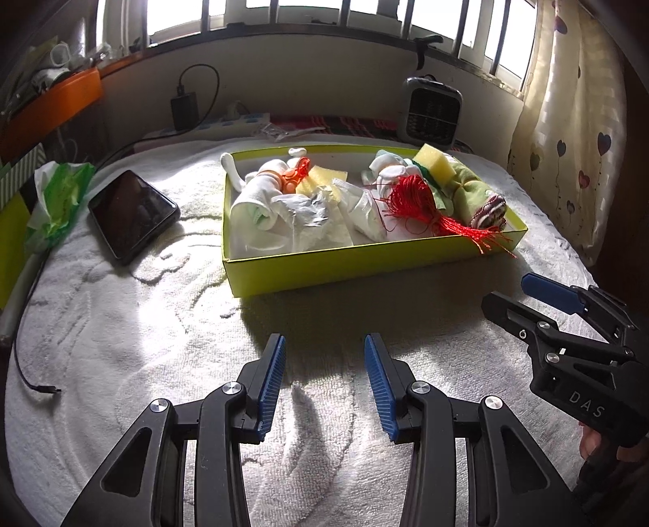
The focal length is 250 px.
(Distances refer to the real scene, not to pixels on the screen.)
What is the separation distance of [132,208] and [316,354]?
222 millimetres

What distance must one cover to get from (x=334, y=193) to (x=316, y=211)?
20mm

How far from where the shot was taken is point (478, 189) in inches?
7.83

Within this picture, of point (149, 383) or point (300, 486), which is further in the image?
point (149, 383)

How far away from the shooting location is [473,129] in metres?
0.496

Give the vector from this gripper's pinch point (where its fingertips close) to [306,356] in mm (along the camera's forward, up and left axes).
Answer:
(9, -11, 10)

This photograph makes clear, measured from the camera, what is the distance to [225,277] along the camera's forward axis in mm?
168

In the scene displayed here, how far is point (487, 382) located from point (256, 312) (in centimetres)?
16.1

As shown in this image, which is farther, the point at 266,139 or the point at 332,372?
the point at 266,139

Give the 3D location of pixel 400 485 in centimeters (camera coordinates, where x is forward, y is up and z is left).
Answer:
(9.3, -11.0, -4.0)

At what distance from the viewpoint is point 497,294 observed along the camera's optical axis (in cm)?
12.5

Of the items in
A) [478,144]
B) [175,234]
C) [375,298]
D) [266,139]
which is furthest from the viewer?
[478,144]

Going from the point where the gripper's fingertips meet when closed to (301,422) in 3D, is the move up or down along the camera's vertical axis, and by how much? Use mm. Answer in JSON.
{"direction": "down", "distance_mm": 42}

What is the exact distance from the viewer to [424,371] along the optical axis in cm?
13.7

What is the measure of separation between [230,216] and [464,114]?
25.19 inches

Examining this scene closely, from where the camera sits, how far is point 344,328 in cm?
15.2

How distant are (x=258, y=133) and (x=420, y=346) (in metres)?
0.357

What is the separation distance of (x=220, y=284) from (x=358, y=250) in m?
0.096

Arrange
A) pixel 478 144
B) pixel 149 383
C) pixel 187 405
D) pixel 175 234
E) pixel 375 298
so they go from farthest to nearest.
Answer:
pixel 478 144, pixel 175 234, pixel 375 298, pixel 149 383, pixel 187 405

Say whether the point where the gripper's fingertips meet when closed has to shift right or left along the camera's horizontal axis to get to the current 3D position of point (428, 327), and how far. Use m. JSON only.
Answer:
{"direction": "right", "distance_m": 0.071}

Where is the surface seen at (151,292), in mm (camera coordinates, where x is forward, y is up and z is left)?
(154, -13, 128)

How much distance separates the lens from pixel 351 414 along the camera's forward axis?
0.119 meters

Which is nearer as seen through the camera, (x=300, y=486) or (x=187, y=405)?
(x=187, y=405)

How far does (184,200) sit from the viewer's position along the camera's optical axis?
210 mm

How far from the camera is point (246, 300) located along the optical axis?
15.8 cm

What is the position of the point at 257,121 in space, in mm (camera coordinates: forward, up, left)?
(346, 255, 109)

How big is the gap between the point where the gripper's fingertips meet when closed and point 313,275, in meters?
0.042
